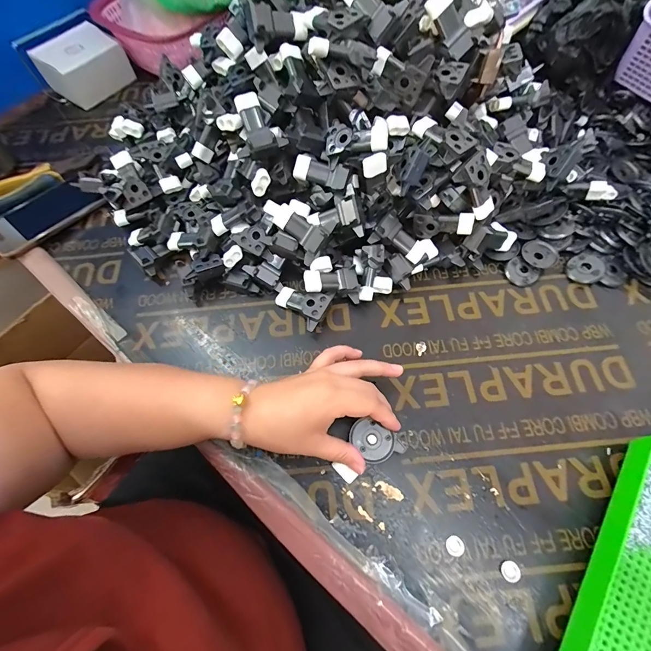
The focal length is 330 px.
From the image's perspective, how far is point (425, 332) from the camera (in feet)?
1.290

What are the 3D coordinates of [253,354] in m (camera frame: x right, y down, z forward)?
(-0.084, 0.033, 0.388)

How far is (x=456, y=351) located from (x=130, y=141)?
0.533 meters

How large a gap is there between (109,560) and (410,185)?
1.333 ft

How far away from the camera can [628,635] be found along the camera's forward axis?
0.867ft

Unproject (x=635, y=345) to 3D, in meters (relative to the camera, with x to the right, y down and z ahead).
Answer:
(0.353, 0.023, 0.378)

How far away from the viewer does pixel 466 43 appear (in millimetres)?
363

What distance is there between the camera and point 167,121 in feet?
1.515

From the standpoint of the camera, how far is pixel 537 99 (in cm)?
41.8

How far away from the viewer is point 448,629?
27.9 cm

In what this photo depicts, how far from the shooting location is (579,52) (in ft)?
1.448

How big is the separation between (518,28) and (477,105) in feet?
0.575

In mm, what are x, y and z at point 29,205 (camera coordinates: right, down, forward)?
(-425, -172, 477)

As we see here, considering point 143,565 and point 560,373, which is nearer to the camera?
point 143,565

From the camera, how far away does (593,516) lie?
30.9cm

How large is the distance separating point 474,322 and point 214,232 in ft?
1.090

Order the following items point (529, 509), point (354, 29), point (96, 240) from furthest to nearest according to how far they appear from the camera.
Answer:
point (96, 240)
point (354, 29)
point (529, 509)

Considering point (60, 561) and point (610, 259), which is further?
point (610, 259)

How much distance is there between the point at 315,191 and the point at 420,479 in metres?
0.334

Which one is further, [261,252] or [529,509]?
[261,252]

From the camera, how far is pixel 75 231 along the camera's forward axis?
0.466 metres

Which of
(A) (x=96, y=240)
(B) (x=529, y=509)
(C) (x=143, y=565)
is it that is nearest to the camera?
(C) (x=143, y=565)

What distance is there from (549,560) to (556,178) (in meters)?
0.402
